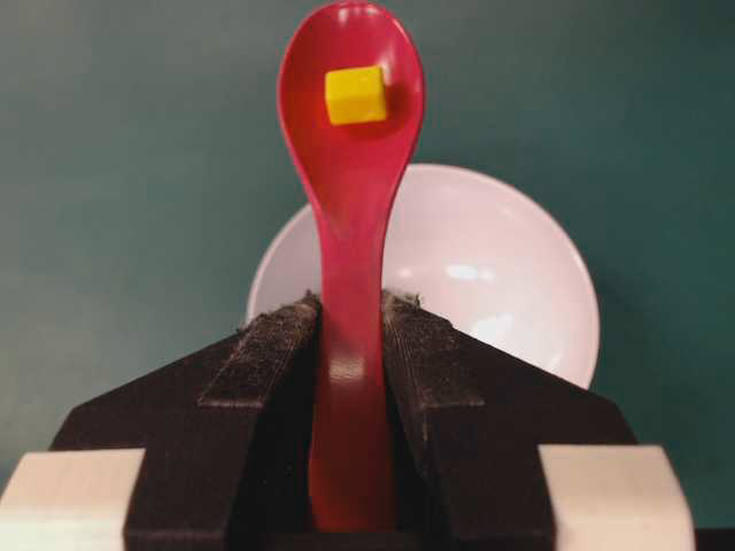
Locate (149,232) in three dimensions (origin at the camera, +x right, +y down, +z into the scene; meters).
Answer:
(-0.118, -0.030, 0.415)

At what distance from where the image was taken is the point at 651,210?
0.400 metres

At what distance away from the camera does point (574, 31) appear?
45.3cm

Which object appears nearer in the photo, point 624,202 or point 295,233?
point 295,233

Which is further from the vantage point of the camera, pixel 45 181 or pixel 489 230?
pixel 45 181

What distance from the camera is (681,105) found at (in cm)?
42.7

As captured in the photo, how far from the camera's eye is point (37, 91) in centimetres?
46.3

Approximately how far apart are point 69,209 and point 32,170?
0.038 meters

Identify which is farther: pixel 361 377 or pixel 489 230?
pixel 489 230

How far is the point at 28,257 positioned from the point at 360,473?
1.081ft

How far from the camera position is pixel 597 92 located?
43.5 centimetres

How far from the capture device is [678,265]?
385mm

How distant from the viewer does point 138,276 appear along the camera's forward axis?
0.404m

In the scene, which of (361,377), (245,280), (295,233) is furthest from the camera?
(245,280)

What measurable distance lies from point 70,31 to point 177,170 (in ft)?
0.448

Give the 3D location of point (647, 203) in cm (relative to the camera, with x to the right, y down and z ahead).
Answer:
(15.3, -4.5, 40.2)

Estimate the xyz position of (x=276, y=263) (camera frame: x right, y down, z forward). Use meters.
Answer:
(-0.040, -0.011, 0.343)

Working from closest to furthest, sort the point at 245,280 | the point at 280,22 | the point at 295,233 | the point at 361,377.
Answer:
the point at 361,377
the point at 295,233
the point at 245,280
the point at 280,22

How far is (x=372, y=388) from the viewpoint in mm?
153

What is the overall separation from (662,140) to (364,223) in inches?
12.21

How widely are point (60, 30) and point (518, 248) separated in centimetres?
33.5

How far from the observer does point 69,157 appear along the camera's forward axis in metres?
0.440

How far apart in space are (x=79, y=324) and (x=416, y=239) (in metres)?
0.183
